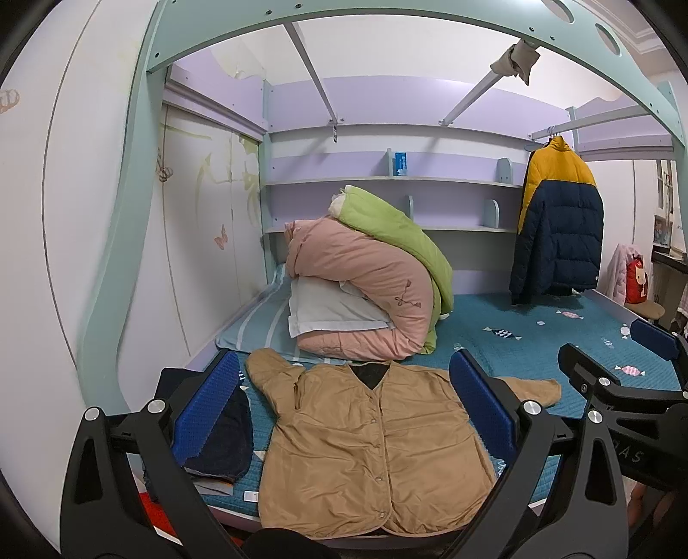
Estimate how far from the lens the spot at (325,280) is. Answer in mm.
970

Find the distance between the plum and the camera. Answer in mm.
not in the image

